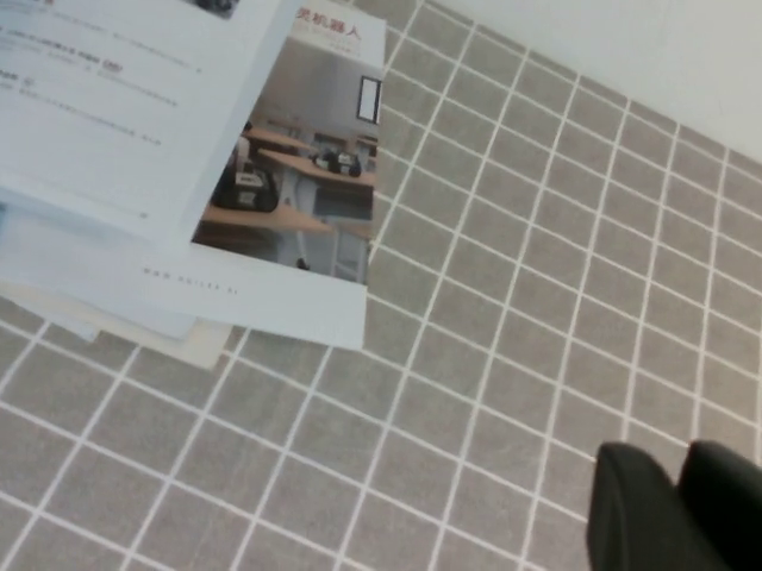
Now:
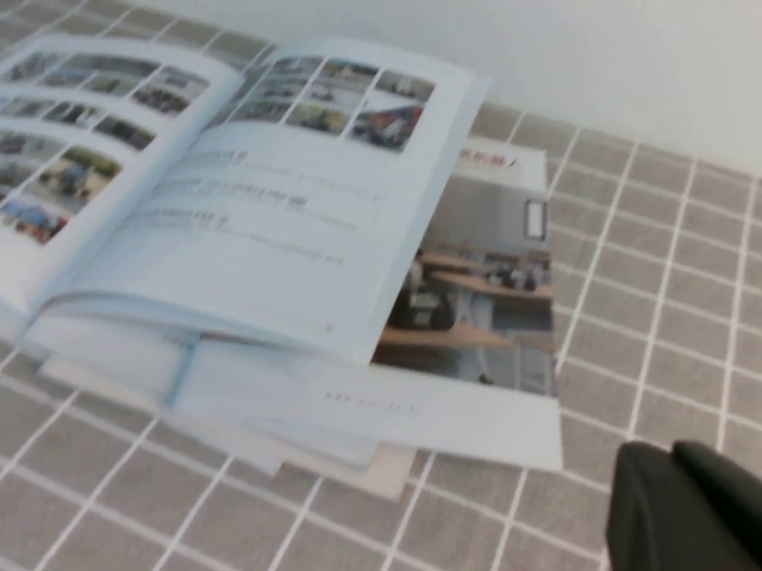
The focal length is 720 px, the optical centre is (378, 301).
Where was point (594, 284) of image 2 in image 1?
[415, 175]
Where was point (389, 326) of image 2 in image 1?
[213, 205]
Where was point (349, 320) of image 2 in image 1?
[169, 204]
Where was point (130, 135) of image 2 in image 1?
out of view
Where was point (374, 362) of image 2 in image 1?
[194, 242]
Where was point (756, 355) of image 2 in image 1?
[542, 251]
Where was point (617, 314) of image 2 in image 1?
[431, 205]
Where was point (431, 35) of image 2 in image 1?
out of view
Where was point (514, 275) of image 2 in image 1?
[341, 159]
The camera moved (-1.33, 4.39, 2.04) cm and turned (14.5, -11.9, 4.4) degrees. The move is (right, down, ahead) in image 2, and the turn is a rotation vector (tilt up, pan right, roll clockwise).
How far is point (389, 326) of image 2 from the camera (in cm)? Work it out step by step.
Match in image 1: (213, 205)
Lens distortion: small
With the camera's turn undone = (213, 205) rotated by (-14.5, 11.9, -4.4) degrees = (366, 396)
Parallax in y = 396 − 326 = 70 px
Pixels from centre = 396 − 301 = 95 px
Depth = (focal length × move down − pixels from centre × move ahead) / parallax = (720 × 4.39 − 95 × 2.04) / 70 = (3160.8 − 193.8) / 70 = 2967 / 70 = 42.4 cm
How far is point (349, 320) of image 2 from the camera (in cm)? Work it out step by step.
Match in image 1: (169, 204)
Lens distortion: small
With the camera's turn undone = (169, 204) rotated by (-14.5, 11.9, -4.4) degrees = (325, 398)
Parallax in y = 398 − 320 = 78 px
Pixels from centre = 398 − 301 = 97 px
Depth = (focal length × move down − pixels from centre × move ahead) / parallax = (720 × 4.39 − 97 × 2.04) / 78 = (3160.8 − 197.88) / 78 = 2962.92 / 78 = 38.0 cm
